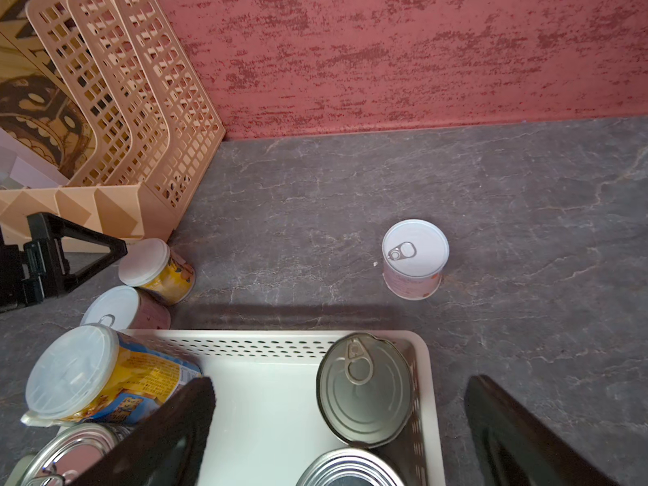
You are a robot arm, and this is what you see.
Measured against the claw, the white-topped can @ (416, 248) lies right.
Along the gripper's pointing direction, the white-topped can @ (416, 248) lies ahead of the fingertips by 8.6 inches.
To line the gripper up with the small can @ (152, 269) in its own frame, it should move 9.5 inches to the left and 4.1 inches down.
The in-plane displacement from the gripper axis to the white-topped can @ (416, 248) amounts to 3.7 inches to the right and 2.6 inches down.
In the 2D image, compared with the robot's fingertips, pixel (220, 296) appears higher.
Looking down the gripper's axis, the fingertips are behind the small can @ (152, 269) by 9.3 inches.
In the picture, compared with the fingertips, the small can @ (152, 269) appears higher.
